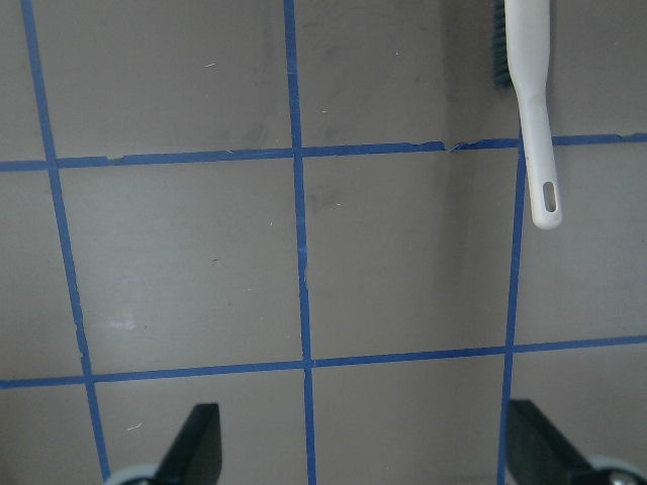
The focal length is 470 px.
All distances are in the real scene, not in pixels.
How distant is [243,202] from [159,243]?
0.322ft

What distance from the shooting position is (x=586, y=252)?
0.528 m

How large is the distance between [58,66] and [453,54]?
1.255 ft

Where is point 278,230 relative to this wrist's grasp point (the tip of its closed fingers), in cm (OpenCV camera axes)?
(-6.1, -7.2, 33.7)

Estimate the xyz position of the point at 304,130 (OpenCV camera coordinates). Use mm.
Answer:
(-20, -114, 474)

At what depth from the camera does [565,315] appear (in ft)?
1.791

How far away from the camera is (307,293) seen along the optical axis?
51.7 centimetres

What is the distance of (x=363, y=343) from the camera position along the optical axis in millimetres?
537

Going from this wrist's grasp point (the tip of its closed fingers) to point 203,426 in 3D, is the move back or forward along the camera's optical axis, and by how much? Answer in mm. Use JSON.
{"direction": "back", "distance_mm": 31}

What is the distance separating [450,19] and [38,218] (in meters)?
0.458

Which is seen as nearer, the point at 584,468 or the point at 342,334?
the point at 584,468

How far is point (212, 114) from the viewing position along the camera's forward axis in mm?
464

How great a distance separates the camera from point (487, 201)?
50.6cm

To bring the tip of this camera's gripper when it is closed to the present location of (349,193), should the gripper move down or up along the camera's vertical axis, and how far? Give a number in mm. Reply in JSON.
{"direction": "up", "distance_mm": 111}

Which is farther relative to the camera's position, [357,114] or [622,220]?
[622,220]

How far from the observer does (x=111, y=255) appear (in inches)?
19.35

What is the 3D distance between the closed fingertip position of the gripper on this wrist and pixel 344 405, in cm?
41.6

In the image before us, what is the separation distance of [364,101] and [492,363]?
336 mm

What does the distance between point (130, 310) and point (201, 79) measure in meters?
0.255

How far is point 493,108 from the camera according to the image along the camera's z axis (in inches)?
18.99

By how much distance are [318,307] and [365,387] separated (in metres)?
0.115

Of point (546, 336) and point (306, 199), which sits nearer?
point (306, 199)

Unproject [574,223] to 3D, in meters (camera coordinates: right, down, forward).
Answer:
(0.276, -0.022, 0.519)

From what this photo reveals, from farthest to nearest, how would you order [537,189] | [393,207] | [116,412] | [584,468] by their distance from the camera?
1. [116,412]
2. [393,207]
3. [537,189]
4. [584,468]

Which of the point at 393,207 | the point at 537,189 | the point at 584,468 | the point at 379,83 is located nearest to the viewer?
the point at 584,468

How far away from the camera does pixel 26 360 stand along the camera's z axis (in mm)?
513

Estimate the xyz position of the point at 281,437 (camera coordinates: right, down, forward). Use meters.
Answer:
(-0.052, 0.230, 0.559)
